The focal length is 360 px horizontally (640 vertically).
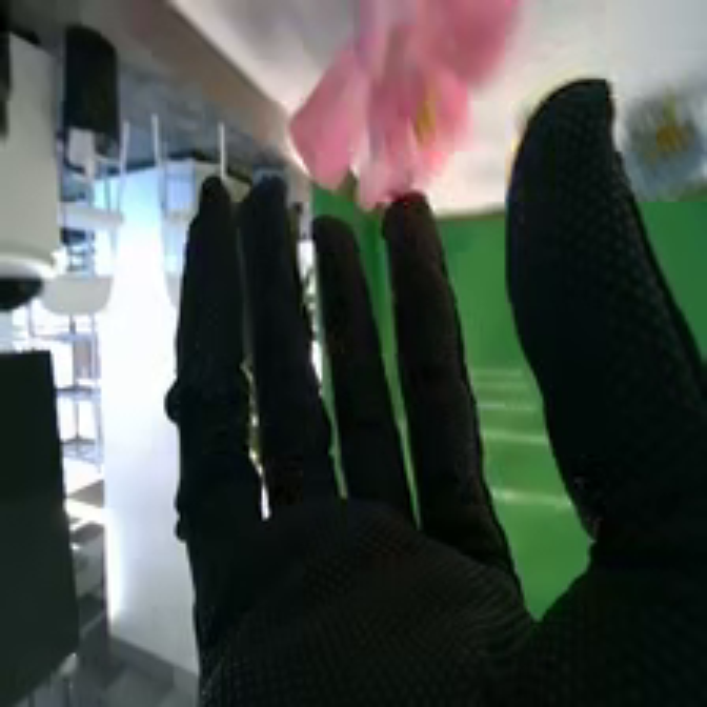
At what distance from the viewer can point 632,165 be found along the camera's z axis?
7.89 inches

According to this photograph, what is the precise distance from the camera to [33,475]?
25.55 inches

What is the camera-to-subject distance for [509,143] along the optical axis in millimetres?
230

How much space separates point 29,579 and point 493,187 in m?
0.827

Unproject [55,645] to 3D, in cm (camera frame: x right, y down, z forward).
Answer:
(-55.9, 30.7, 65.6)

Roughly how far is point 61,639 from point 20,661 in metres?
0.064

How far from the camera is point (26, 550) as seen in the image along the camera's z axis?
0.627 m

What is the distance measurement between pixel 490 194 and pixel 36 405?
0.814 metres

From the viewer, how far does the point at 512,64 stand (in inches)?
6.32

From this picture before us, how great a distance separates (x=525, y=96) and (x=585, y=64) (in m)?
0.029

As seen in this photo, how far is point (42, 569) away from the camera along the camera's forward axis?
64.7 centimetres

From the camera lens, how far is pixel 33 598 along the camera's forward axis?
0.629m

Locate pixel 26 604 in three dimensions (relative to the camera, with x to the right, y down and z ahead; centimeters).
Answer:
(-57.8, 25.0, 62.1)

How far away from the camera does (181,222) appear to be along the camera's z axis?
2606mm
